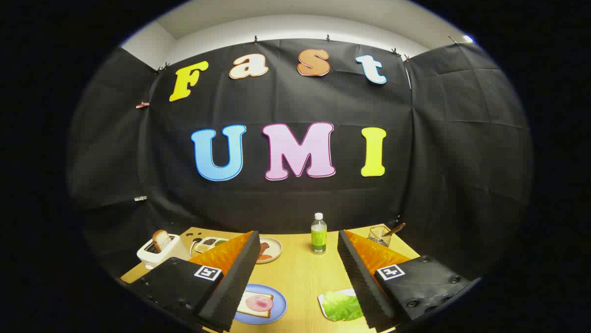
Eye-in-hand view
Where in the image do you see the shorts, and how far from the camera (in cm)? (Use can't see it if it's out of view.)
can't see it

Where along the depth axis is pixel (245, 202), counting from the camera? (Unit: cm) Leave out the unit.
80.5

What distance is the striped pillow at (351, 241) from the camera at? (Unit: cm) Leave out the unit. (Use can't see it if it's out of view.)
can't see it

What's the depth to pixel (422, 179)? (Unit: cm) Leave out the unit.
76.1

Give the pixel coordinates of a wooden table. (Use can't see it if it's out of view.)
(300, 276)

